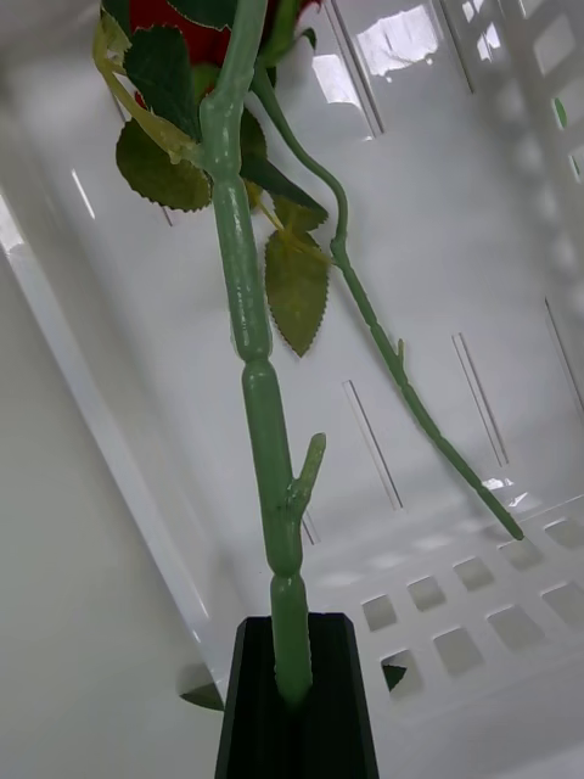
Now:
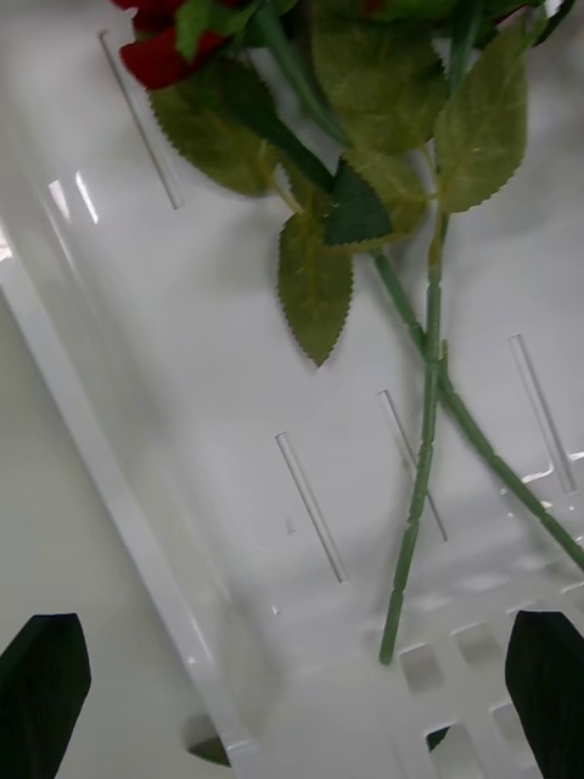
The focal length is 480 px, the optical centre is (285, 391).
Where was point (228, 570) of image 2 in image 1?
[216, 535]
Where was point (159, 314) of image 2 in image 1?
[159, 314]
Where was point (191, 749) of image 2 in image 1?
[184, 695]
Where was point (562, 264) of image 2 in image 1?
[498, 278]
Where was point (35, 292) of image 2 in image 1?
[55, 294]
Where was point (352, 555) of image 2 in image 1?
[322, 521]
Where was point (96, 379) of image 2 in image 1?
[105, 369]
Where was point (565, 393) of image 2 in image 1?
[499, 385]
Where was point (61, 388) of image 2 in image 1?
[77, 377]
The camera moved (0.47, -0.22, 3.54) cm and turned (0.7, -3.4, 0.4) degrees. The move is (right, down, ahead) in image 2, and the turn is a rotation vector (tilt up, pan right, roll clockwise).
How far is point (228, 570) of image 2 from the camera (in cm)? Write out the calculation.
In image 1: (216, 535)
Lens distortion: small
Without the rotation = (216, 535) rotated by (-0.7, 3.4, -0.4) degrees = (246, 541)
Parallax in y = 541 − 570 = -29 px
Pixels from centre = 541 − 391 = 150 px
Depth = (focal length × move down − pixels from centre × move ahead) / parallax = (480 × (-0.22) − 150 × 3.54) / (-29) = (-105.6 − 531) / (-29) = -636.6 / (-29) = 22.0 cm
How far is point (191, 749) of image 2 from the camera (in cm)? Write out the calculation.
In image 1: (184, 695)
Lens distortion: too large to triangulate
Depth ≈ 24.0 cm
